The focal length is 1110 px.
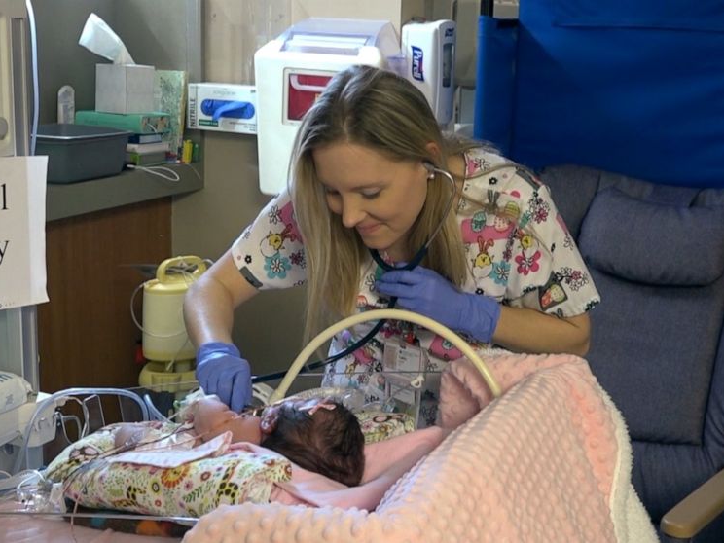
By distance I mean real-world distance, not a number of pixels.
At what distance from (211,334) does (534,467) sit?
0.68m

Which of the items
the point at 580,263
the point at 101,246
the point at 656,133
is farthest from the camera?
the point at 101,246

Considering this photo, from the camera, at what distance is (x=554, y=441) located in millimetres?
1326

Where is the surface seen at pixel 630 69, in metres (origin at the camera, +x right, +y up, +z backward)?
(0.57, 0.43, -2.40)

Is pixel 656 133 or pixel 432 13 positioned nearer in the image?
pixel 656 133

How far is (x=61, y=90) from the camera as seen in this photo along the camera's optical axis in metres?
2.88

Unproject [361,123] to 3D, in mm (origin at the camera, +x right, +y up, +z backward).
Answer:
(-1, 209, -1568)

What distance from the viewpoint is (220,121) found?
2.96 m

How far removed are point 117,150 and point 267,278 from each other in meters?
0.98

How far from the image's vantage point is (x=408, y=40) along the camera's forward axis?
8.77ft

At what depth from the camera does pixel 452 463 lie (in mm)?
1117

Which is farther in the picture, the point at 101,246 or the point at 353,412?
the point at 101,246

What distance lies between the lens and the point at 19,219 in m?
1.54

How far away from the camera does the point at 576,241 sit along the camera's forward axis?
2356mm

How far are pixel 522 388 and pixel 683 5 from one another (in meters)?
1.27

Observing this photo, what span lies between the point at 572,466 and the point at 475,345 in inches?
16.3

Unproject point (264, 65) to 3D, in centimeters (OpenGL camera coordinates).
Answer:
(-24, 51, -274)

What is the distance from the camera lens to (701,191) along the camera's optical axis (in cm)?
233

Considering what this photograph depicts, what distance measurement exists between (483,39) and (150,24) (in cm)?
108

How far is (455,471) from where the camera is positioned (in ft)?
3.62

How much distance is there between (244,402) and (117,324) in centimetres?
150

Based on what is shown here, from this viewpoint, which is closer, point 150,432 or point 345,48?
point 150,432

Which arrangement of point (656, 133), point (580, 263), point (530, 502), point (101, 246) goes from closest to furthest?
point (530, 502), point (580, 263), point (656, 133), point (101, 246)
